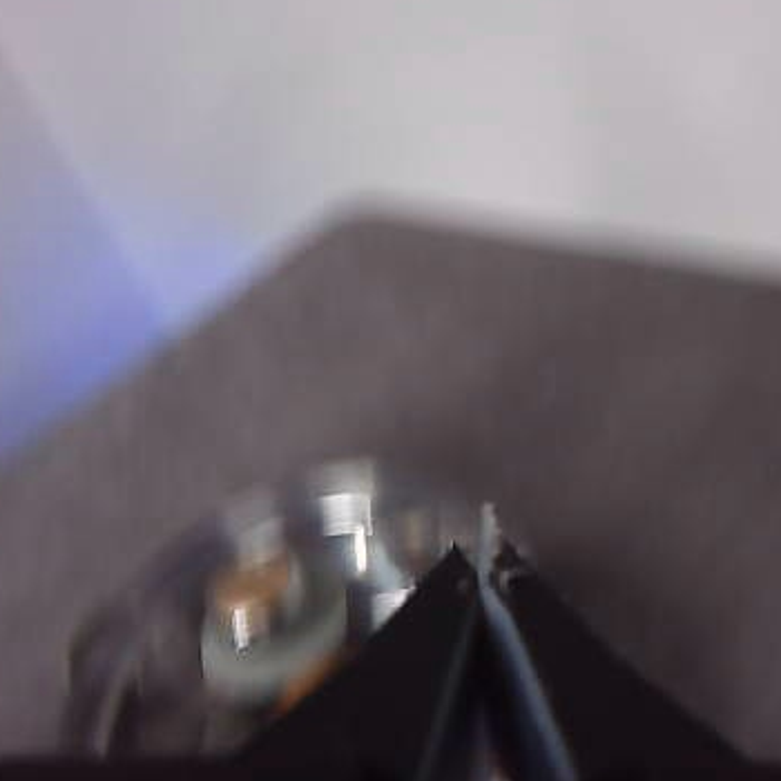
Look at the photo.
[request] What lateral correction lines the TCP up with the blurred lid at (264, 612)?
[reply] Left by 9.9 cm.
[request] Estimate how much forward motion is left before the fingertips come level with the blurred lid at (264, 612).
[reply] Approx. 27.0 cm.
[request] How far should the fingers shift up or down, in the wrist frame, to be in line with the blurred lid at (264, 612)?
[reply] Down by 19.4 cm.
